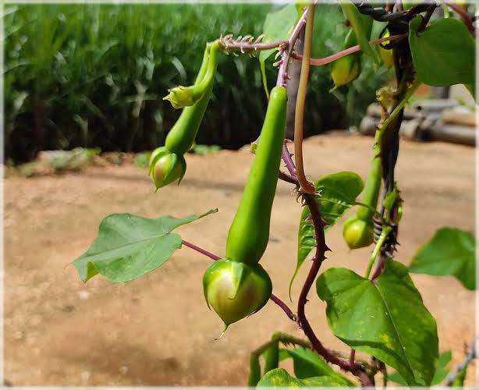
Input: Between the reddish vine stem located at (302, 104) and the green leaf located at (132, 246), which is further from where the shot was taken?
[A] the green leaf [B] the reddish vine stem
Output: [A]
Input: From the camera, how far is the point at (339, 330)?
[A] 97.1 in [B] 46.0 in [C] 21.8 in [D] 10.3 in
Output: [D]
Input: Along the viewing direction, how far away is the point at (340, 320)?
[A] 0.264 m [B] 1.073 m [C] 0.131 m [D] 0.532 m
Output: [A]
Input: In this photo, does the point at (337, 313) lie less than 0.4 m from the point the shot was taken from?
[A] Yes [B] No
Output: [A]
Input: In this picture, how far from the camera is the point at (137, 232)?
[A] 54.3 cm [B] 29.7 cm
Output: [B]
